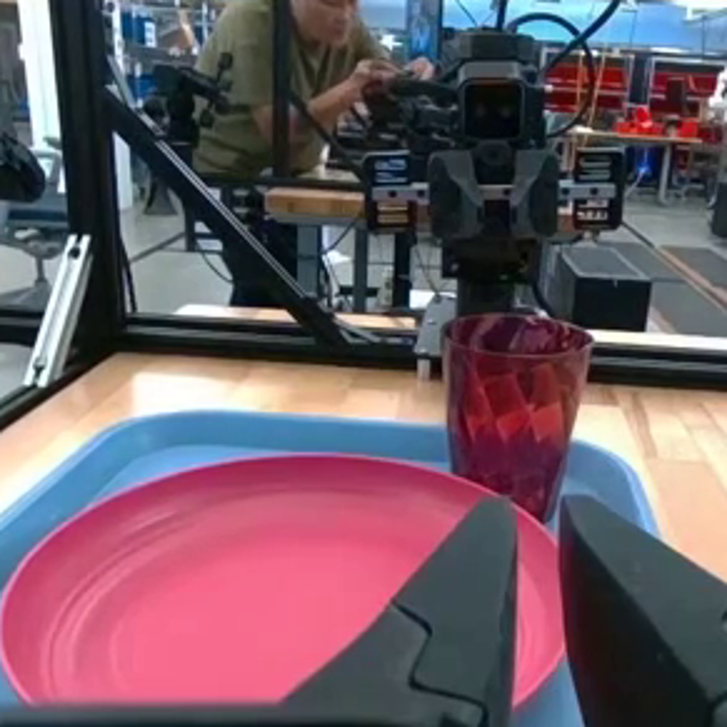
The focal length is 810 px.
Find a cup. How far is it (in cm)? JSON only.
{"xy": [510, 448], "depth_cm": 45.1}
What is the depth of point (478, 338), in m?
0.485
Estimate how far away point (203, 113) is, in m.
2.047
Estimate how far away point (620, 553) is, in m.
0.087
